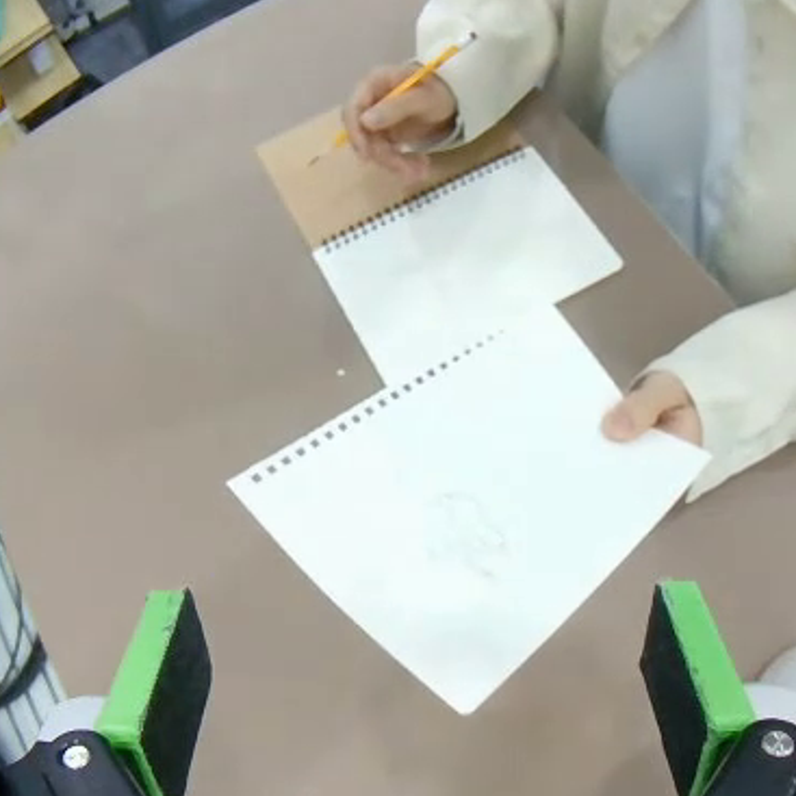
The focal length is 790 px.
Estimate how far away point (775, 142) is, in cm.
51.9
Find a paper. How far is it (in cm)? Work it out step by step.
Position in the image: (489, 248)
Edge pixels: (350, 318), (576, 204)
Span in the image = √((576 - 350)² + (318 - 204)²) = 253 px
True span ≈ 20.6 cm
Distance from the camera = focal length × true span / span in the image = 790 × 20.6 / 253 = 64.3 cm
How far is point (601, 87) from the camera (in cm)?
67.4
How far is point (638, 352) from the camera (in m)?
0.583
